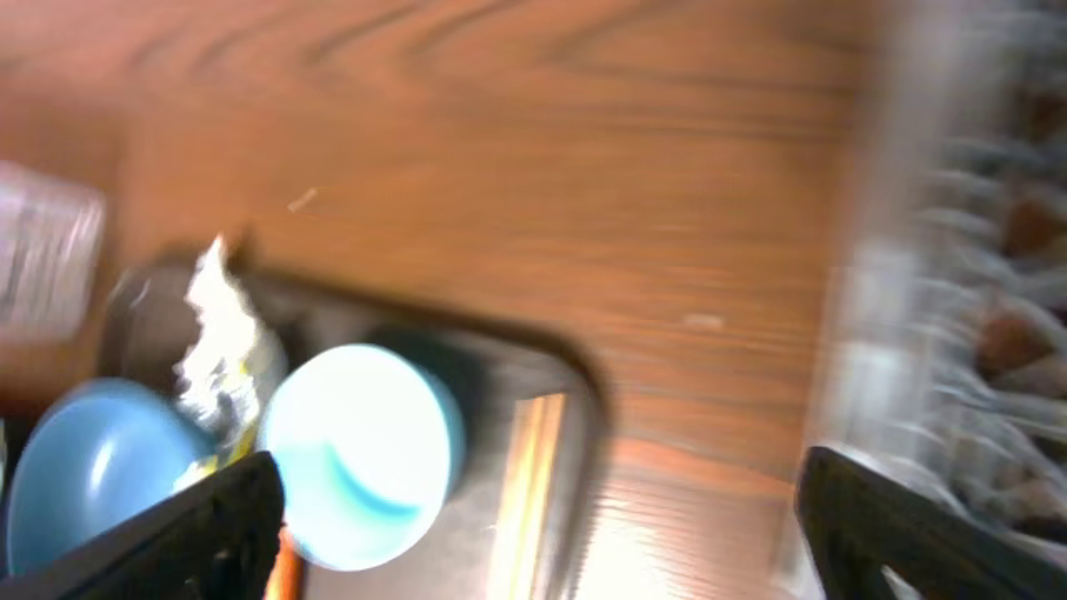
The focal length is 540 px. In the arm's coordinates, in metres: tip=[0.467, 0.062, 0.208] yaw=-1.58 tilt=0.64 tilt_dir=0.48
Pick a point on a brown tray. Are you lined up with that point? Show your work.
Brown tray: pixel (502, 364)
Going straight down, the gripper lands at: (658, 408)
Offset right in the image ≈ -0.092 m
Offset up in the image ≈ 0.023 m
Image right, in the arm's axes = (cos(yaw), sin(yaw)) = (cos(-1.58), sin(-1.58)) = (-0.009, -1.000)
Image up, in the arm's axes = (-sin(yaw), cos(yaw)) = (1.000, -0.009)
Move = offset right × image right + offset up × image up = -0.092 × (-0.009, -1.000) + 0.023 × (1.000, -0.009) = (0.024, 0.092) m
New position = tip + move = (0.467, 0.062) + (0.024, 0.092) = (0.491, 0.154) m
Length of the move = √(0.024² + 0.092²) = 0.095 m
Lined up (within 0.02 m)? 0.095 ≥ 0.02, so no
